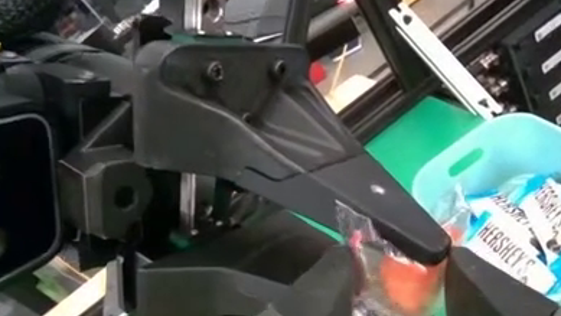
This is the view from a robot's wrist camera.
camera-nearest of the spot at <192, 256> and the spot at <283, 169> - The spot at <283, 169>
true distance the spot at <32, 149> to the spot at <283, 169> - 6.6 centimetres
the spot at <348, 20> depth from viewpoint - 75.0 centimetres
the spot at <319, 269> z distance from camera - 9.2 centimetres
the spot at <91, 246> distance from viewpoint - 14.0 centimetres
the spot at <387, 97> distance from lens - 54.6 centimetres
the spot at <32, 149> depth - 12.8 centimetres
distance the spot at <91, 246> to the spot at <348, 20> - 67.7 centimetres
